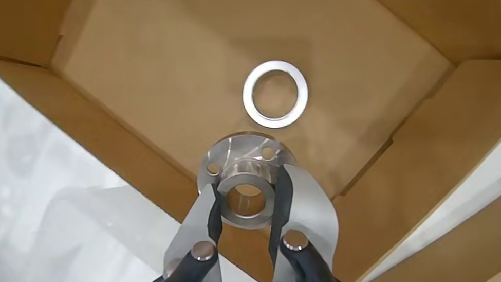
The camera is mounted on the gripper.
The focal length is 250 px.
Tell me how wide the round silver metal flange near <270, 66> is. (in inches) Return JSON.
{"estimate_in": 2.0}
